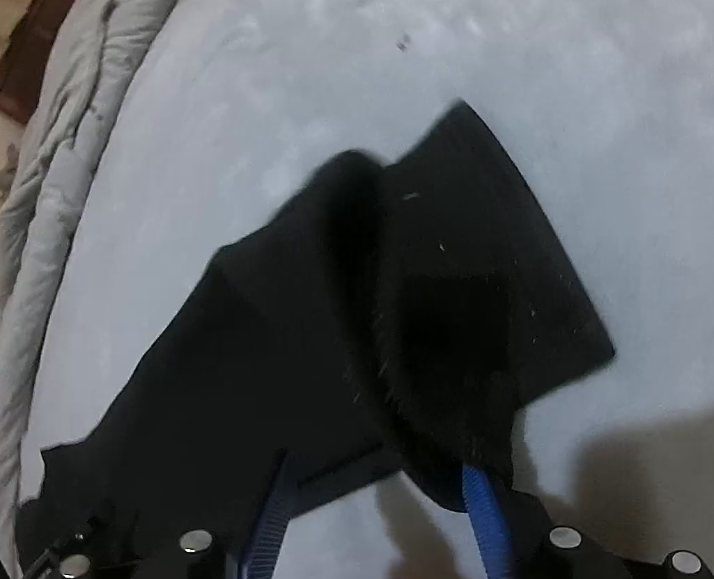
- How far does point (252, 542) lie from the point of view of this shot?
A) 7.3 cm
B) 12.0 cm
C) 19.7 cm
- A
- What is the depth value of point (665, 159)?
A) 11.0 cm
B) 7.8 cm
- A
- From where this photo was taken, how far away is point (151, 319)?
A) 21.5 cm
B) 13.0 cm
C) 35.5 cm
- C
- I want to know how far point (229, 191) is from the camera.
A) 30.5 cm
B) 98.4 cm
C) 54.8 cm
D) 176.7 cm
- A
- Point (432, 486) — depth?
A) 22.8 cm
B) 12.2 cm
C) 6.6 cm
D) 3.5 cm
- B
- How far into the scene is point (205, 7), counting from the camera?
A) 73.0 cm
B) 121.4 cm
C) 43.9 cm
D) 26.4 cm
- A
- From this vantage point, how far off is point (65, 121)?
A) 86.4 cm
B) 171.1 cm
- A
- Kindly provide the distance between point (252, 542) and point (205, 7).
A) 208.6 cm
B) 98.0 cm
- B
